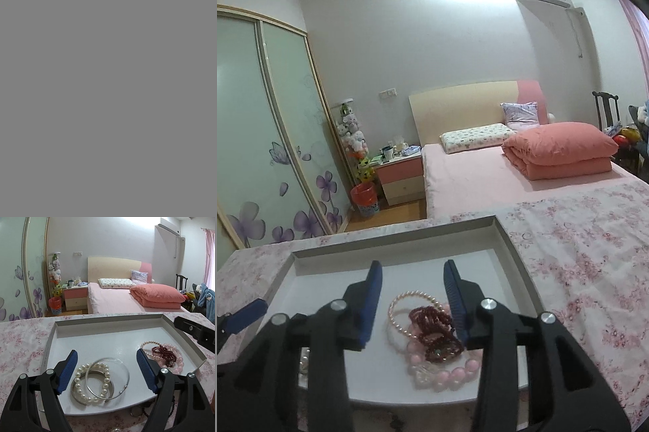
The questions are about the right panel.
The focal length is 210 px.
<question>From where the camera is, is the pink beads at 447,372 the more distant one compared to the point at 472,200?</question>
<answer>No.</answer>
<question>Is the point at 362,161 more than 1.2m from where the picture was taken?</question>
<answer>Yes.</answer>
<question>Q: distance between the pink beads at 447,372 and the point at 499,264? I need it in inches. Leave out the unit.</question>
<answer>5.5</answer>
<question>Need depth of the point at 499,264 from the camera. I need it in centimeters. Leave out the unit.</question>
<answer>23.3</answer>
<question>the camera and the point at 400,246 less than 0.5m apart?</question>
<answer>Yes.</answer>
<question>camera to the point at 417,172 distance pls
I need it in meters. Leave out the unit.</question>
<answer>1.915</answer>
